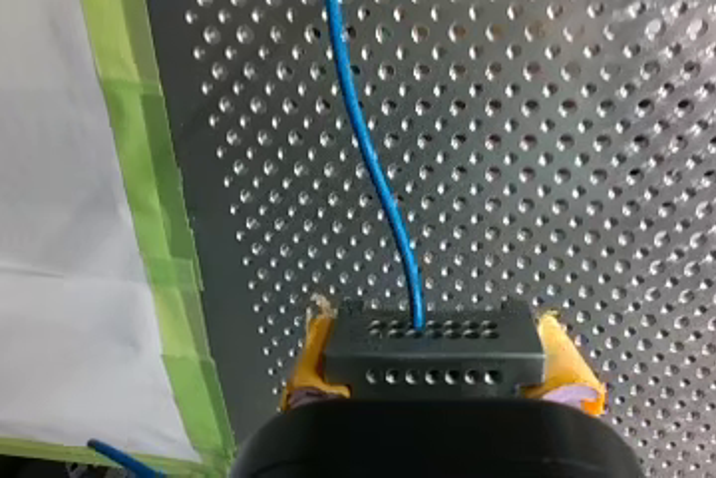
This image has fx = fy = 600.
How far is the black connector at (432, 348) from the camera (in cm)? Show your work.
Actual size ≈ 4.1 cm
Opposite edges: (323, 348), (541, 348)
Size in the image = 541 - 323 = 218 px
Distance from the camera = focal length * actual size / size in the image = 600 * 4.1 / 218 = 11.3 cm
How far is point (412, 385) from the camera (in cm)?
11.0
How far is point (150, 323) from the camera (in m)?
0.463
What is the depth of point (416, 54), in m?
0.328
